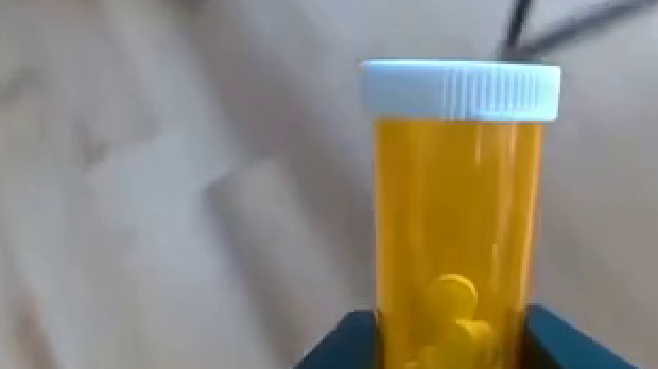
Lengthwise, the white cap at (495, 92) comes in at around 3 cm.
